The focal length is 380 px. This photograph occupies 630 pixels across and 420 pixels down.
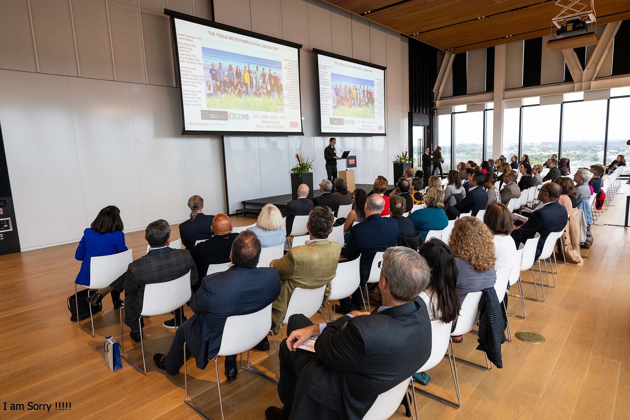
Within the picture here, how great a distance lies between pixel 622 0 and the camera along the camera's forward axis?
10.7 m

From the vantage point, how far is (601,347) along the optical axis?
3.21 meters

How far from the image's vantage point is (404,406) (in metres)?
2.51

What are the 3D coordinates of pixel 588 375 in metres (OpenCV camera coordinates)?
(2.02, 1.22, 2.82)

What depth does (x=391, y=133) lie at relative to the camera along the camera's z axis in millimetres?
15703

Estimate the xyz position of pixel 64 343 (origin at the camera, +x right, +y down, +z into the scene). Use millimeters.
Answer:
(-2369, 1261, 3602)

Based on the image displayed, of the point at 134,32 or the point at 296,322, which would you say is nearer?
the point at 296,322

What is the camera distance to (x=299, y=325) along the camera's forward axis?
7.22ft

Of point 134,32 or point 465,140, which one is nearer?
point 134,32

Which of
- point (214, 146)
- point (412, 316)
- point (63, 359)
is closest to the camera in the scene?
point (412, 316)

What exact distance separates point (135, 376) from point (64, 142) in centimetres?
609

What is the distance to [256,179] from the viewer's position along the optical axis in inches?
420

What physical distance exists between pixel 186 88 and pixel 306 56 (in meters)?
4.57

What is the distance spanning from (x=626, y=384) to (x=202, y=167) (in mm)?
8803

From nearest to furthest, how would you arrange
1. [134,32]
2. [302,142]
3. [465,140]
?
[134,32]
[302,142]
[465,140]

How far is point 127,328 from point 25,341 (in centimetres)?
88

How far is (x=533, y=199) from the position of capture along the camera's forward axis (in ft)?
30.0

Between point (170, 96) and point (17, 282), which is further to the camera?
point (170, 96)

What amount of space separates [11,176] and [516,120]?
701 inches

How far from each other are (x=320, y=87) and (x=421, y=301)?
1101cm

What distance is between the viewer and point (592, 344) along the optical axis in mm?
3252

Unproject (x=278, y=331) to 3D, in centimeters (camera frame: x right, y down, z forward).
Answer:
(-29, 96, 300)

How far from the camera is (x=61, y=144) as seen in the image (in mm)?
7309
